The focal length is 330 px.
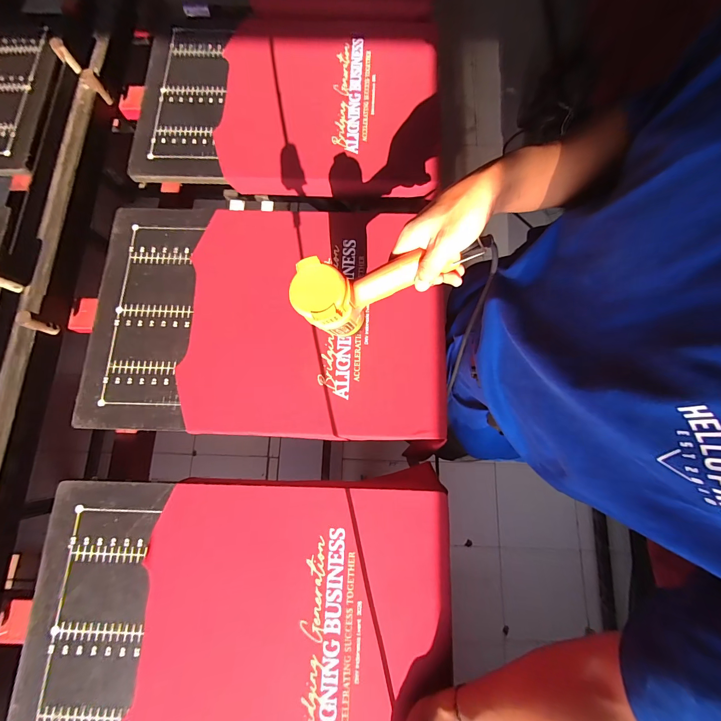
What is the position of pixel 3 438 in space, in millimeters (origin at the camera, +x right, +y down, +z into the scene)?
(-587, 128, 545)

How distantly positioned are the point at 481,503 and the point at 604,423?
126.4cm

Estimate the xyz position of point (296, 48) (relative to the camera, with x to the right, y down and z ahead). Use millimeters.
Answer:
(-136, -662, 702)

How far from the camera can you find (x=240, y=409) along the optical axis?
0.545 m

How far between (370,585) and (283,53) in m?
1.017

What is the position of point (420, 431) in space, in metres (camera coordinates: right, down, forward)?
(0.096, 0.112, 0.528)

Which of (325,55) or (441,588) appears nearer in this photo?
(441,588)

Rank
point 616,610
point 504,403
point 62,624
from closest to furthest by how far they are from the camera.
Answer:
point 504,403, point 62,624, point 616,610

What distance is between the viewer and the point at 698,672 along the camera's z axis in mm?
208

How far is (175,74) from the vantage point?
0.697 metres

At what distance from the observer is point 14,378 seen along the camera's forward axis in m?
0.558

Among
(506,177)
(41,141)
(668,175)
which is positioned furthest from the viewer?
(41,141)

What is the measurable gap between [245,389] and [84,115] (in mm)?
662

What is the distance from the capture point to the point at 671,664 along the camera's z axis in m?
0.223

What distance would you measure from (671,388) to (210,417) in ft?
1.805

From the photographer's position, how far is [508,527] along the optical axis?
4.355ft

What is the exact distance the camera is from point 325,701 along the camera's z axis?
0.453 m

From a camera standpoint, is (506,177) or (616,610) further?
(616,610)

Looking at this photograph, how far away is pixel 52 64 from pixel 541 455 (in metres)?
1.130

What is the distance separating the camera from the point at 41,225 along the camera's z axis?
2.056 feet

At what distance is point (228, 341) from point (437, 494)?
424mm

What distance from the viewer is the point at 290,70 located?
0.699 metres

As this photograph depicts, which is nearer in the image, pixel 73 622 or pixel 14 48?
pixel 73 622
